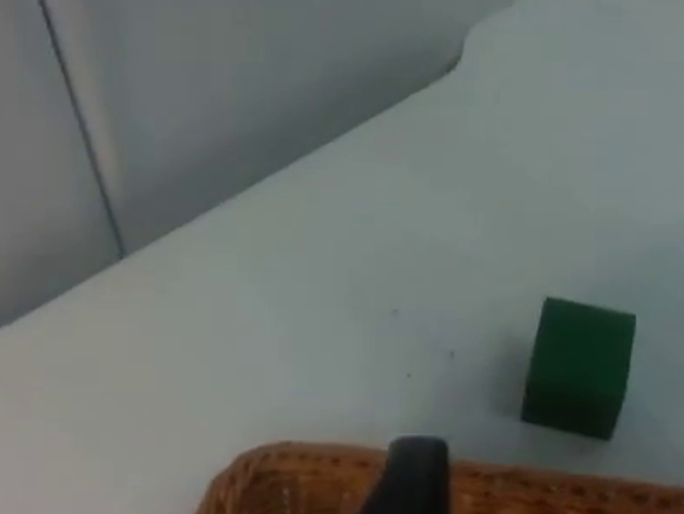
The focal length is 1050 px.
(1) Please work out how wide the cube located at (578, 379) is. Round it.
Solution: roughly 2 inches
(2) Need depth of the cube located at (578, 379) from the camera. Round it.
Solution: roughly 20 inches
